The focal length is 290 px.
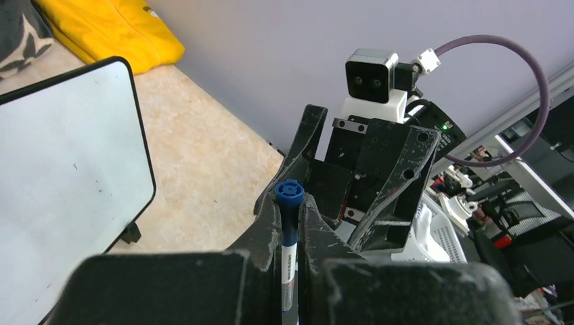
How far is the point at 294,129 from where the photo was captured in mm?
835

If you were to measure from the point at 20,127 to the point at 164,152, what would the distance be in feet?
1.038

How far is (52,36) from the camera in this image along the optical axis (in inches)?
19.28

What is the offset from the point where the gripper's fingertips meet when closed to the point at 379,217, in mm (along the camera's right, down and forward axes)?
(64, 21, 65)

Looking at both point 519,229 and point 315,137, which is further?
point 519,229

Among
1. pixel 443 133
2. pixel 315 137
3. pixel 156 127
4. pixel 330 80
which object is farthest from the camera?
pixel 330 80

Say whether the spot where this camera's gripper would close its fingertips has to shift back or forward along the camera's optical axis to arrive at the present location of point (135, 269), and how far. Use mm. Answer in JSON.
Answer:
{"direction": "back", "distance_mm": 115}

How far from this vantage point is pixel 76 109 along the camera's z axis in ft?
0.896

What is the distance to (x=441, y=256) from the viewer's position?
834mm

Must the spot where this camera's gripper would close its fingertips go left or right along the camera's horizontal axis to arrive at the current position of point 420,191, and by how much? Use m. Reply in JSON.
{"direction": "right", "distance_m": 0.101}

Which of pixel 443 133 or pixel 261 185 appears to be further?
pixel 261 185

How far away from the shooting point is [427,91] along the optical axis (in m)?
0.706

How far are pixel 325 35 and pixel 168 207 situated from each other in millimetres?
515

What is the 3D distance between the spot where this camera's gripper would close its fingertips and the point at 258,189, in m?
0.511

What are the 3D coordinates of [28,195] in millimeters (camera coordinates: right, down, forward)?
(-222, 28, 244)

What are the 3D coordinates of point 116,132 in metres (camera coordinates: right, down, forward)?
(-0.200, -0.034, 0.330)

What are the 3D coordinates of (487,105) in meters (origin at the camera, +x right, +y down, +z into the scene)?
(0.470, -0.136, 0.694)

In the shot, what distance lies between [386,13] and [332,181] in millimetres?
532

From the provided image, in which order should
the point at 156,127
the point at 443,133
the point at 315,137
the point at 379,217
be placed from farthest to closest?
the point at 156,127
the point at 443,133
the point at 315,137
the point at 379,217

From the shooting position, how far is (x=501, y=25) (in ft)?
1.987

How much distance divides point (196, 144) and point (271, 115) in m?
0.276

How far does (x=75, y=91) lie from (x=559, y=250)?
174.53 inches

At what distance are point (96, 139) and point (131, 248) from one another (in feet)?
0.566

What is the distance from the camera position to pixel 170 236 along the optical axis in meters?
0.447

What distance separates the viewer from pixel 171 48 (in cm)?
70.7

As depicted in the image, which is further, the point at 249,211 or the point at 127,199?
the point at 249,211

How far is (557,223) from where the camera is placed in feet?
12.240
